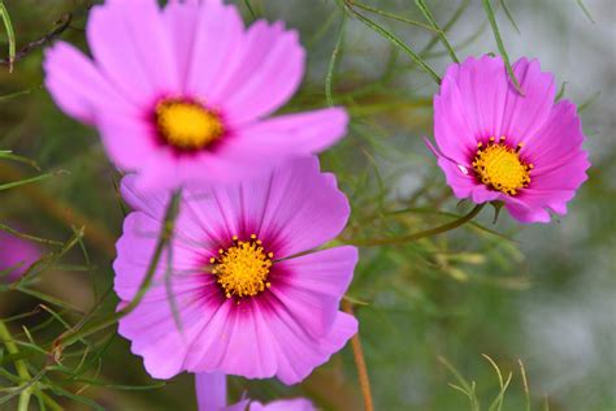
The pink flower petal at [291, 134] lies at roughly 306 mm from the camera.
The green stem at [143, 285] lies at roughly 311 mm from the camera.
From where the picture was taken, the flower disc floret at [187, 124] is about 327 mm away.
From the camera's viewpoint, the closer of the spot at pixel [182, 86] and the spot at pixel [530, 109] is the spot at pixel [182, 86].
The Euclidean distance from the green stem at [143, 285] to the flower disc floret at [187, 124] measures 42 mm.
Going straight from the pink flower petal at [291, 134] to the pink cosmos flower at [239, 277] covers 113 mm.
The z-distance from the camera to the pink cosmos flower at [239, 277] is 411 mm.
